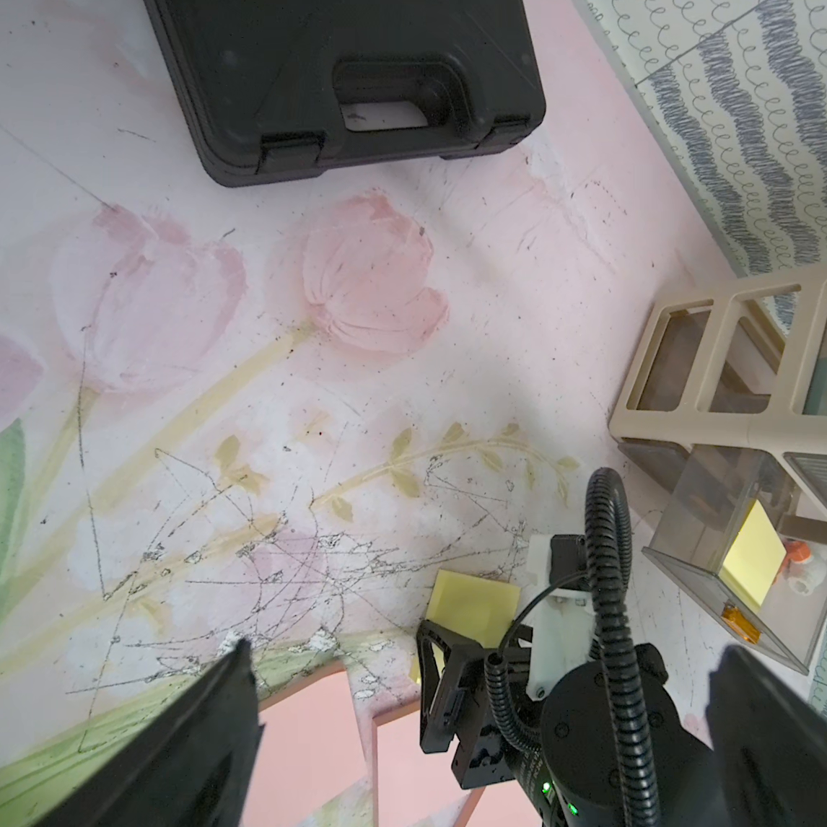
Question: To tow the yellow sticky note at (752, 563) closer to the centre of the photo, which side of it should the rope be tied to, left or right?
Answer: left

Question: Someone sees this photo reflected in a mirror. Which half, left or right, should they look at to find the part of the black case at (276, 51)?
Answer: right

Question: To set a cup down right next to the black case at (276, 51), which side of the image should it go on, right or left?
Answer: left

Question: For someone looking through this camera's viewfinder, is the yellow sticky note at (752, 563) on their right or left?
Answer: right

